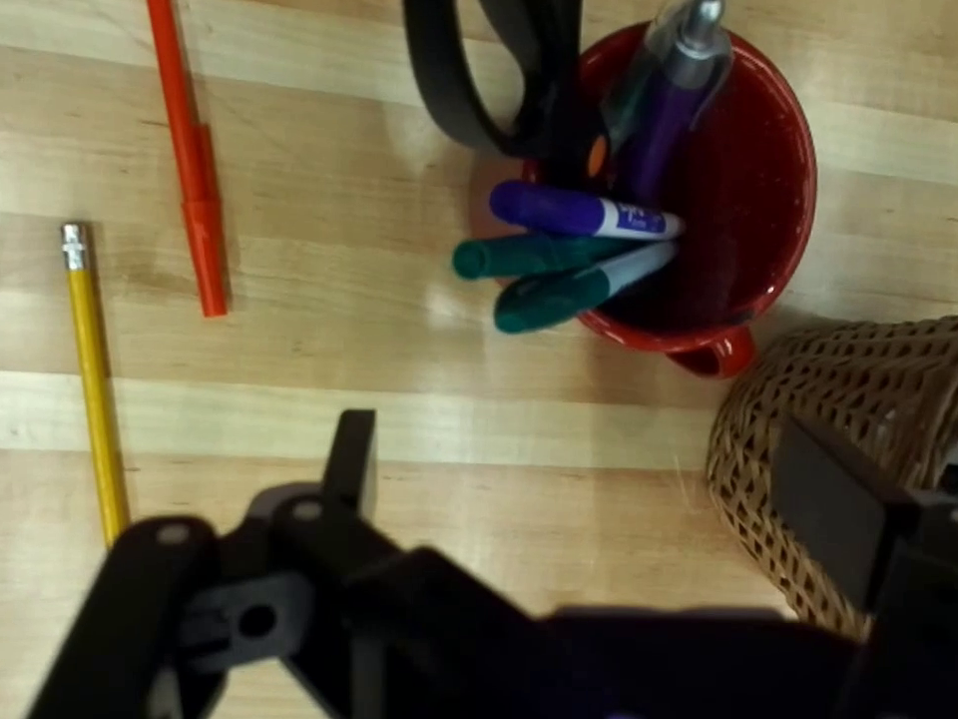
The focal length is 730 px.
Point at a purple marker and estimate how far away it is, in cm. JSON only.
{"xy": [557, 211], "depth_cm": 17.3}
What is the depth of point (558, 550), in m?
0.299
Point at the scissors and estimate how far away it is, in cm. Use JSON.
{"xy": [557, 136], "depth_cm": 16.5}
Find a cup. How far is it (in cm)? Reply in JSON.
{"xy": [738, 183], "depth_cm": 23.7}
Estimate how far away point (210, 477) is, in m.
0.264
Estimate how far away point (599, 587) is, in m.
0.306
